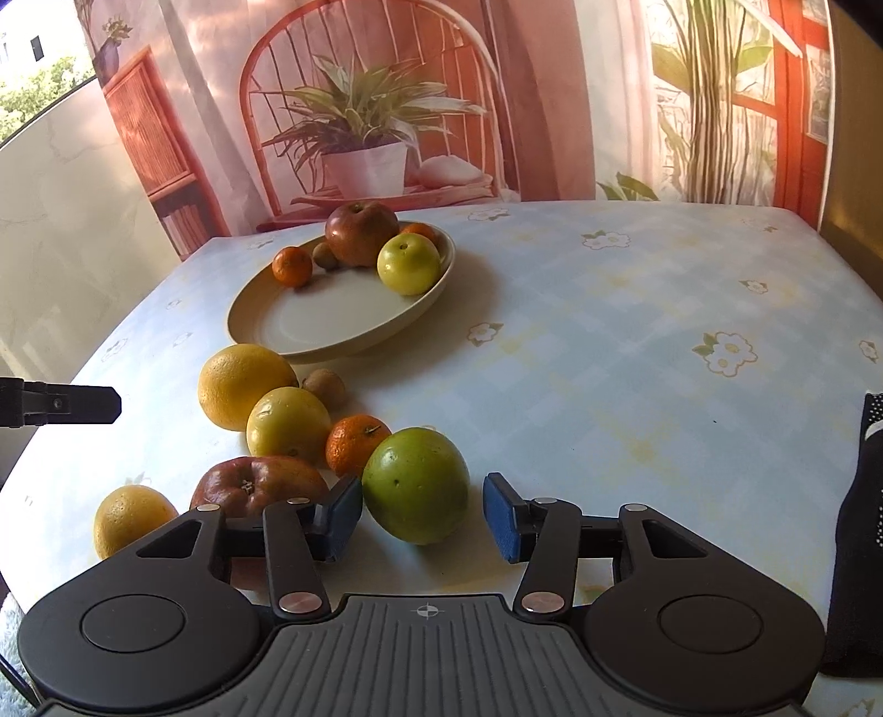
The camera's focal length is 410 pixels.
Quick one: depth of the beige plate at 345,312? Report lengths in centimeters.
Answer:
It's 32 cm away.
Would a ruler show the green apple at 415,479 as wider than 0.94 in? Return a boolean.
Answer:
True
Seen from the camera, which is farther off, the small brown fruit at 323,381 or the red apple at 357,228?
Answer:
That's the red apple.
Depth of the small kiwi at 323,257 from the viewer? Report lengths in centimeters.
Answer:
Roughly 37 cm.
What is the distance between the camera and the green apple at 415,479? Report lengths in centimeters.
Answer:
13 cm from the camera.
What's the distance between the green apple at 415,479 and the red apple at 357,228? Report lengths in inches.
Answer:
Around 10 in, point to point.
